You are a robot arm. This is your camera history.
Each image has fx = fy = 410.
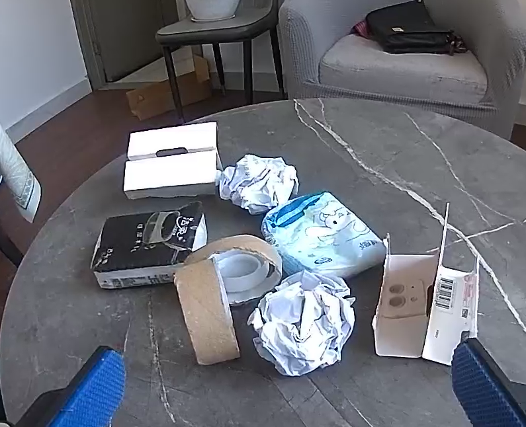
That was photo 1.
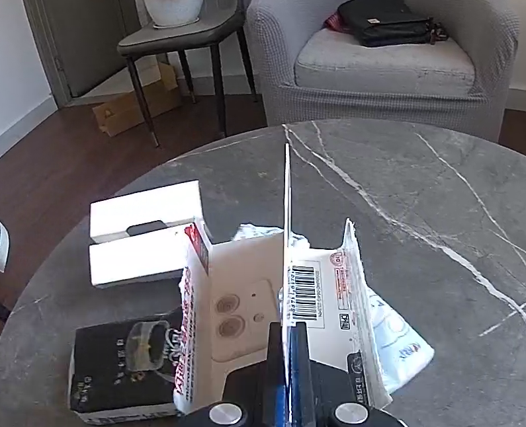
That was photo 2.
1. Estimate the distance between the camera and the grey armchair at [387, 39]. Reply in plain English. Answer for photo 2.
The grey armchair at [387, 39] is at a depth of 106.1 cm.
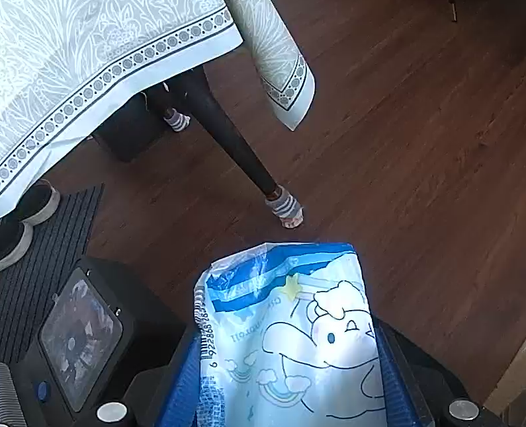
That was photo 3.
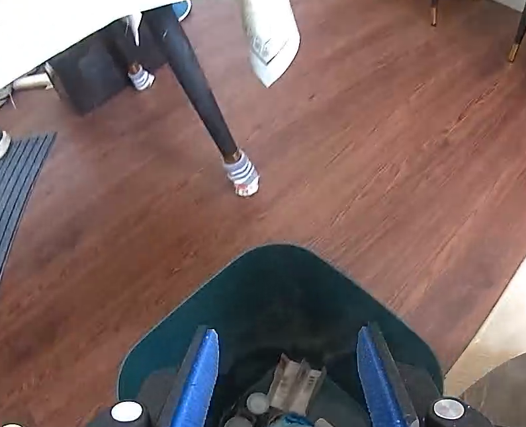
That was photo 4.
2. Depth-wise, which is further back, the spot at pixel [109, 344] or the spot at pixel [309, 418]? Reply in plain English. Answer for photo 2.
Between the spot at pixel [109, 344] and the spot at pixel [309, 418], the greater distance from the camera belongs to the spot at pixel [109, 344].
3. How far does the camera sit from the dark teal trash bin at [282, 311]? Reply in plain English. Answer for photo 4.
From where the picture was taken, the dark teal trash bin at [282, 311] is about 47.3 cm away.
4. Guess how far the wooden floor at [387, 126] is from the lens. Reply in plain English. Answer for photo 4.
The wooden floor at [387, 126] appears at a camera distance of 87.1 cm.
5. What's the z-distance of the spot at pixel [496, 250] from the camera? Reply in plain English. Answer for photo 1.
The camera's distance to the spot at pixel [496, 250] comes out to 25.0 cm.
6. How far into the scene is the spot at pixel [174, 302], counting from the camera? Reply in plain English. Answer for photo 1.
The spot at pixel [174, 302] sits 24.9 cm from the camera.
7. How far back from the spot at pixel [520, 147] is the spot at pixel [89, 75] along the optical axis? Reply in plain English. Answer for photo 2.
Subtracting the depth of the spot at pixel [520, 147] from that of the spot at pixel [89, 75] gives 112.6 cm.
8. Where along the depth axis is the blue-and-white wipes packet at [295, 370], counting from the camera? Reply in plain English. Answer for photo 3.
The z-distance from the camera to the blue-and-white wipes packet at [295, 370] is 10.4 cm.
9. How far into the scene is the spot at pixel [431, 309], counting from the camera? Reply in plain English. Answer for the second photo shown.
Relative to the camera, the spot at pixel [431, 309] sits at a depth of 21.6 cm.
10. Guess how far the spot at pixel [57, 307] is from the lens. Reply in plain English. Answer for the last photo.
From where the picture was taken, the spot at pixel [57, 307] is about 68.4 cm away.
